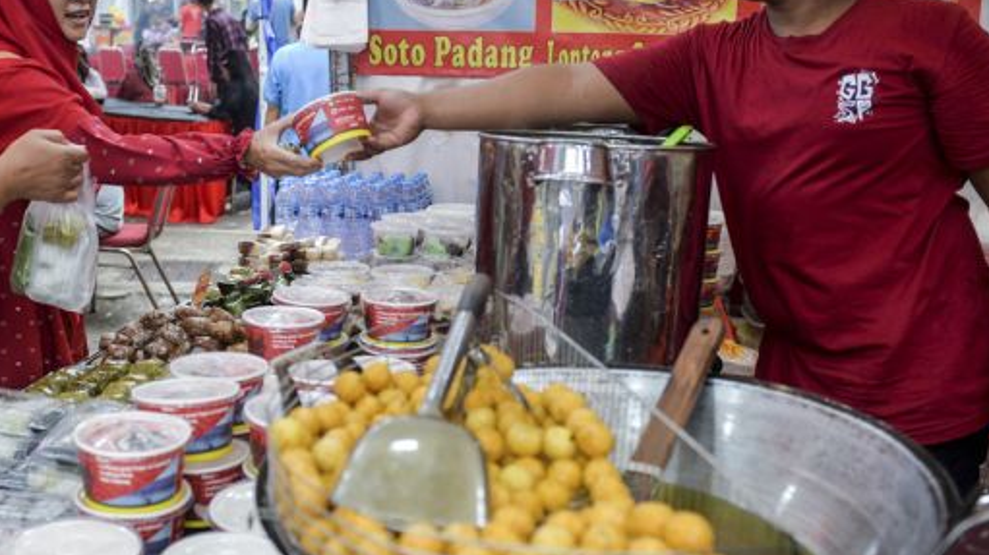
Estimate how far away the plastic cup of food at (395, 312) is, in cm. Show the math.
Opposite edges: (361, 302), (438, 302)
Actual span ≈ 15.5 cm
Apparent span = 438 - 361 = 77 px
Focal length ≈ 980 px
Distance from the camera = focal length × actual span / apparent span = 980 × 15.5 / 77 = 197.3 cm
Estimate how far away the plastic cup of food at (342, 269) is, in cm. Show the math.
Opposite edges: (308, 269), (370, 268)
Actual span ≈ 17.3 cm
Apparent span = √((370 - 308)² + (269 - 268)²) = 62 px
Distance from the camera = focal length × actual span / apparent span = 980 × 17.3 / 62 = 273.5 cm
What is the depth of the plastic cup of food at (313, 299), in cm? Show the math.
Opposite edges: (276, 287), (340, 333)
Actual span ≈ 17.4 cm
Apparent span = √((340 - 276)² + (333 - 287)²) = 79 px
Distance from the camera = focal length × actual span / apparent span = 980 × 17.4 / 79 = 215.8 cm
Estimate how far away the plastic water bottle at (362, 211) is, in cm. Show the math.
Opposite edges: (360, 172), (355, 259)
Actual span ≈ 30.9 cm
Apparent span = √((360 - 355)² + (259 - 172)²) = 87 px
Distance from the camera = focal length × actual span / apparent span = 980 × 30.9 / 87 = 348.1 cm
